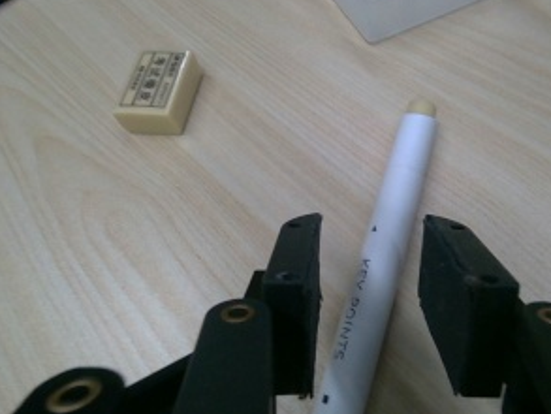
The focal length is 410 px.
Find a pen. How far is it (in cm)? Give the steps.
Pixel: (393, 224)
Edge pixels: (360, 270), (398, 281)
Size in the image = sqrt((398 - 360)^2 + (281 - 270)^2) = 40 px
True size: about 1.1 cm
Depth = focal length * true size / size in the image = 410 * 1.1 / 40 = 11.3 cm
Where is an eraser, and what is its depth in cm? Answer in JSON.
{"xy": [158, 91], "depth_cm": 15.0}
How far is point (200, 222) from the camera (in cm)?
13.8
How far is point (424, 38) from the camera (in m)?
0.166
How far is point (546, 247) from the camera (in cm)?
12.2
